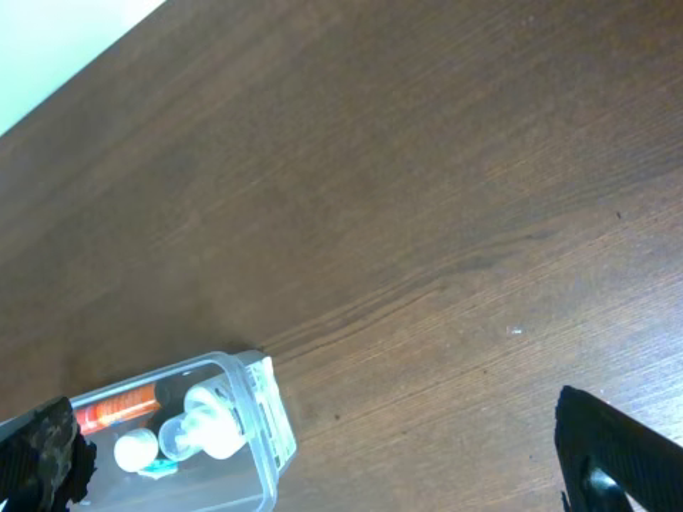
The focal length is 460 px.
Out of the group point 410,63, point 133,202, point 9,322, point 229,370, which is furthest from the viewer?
point 9,322

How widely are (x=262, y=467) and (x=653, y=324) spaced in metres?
0.33

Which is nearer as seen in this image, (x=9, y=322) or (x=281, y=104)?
(x=281, y=104)

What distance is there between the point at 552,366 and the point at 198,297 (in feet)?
1.11

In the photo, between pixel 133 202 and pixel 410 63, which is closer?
pixel 410 63

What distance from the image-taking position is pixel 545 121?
0.41 meters

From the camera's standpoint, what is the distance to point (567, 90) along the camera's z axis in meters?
0.41

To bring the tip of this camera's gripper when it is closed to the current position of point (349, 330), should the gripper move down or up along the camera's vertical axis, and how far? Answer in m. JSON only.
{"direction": "down", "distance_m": 0.036}

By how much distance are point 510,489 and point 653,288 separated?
203 millimetres

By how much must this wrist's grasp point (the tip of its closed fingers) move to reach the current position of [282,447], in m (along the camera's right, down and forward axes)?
(-0.044, 0.136, 0.312)

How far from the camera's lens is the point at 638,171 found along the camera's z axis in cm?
39.4

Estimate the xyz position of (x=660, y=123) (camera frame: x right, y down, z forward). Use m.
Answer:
(0.254, -0.107, 0.392)

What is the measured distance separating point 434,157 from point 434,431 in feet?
0.81

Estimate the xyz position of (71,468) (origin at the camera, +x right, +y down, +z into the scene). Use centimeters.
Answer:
(-5.1, 4.0, 8.3)

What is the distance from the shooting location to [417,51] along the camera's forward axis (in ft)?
1.43

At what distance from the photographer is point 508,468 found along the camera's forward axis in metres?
0.41

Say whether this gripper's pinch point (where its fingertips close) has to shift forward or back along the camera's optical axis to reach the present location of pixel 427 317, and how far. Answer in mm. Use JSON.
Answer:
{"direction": "forward", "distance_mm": 331}

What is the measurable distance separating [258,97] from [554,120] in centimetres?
27.8

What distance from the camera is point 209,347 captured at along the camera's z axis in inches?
18.55

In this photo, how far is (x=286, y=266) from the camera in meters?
0.46

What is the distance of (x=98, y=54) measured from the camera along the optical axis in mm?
518

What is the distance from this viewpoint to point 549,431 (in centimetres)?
9.2

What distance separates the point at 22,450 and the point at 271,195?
1.328 ft

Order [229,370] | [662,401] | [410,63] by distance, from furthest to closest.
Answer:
1. [410,63]
2. [662,401]
3. [229,370]

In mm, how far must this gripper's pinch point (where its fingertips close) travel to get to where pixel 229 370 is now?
281

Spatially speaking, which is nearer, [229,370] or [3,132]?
[229,370]

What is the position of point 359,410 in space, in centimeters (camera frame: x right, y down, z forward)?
(1.6, 14.4, 43.5)
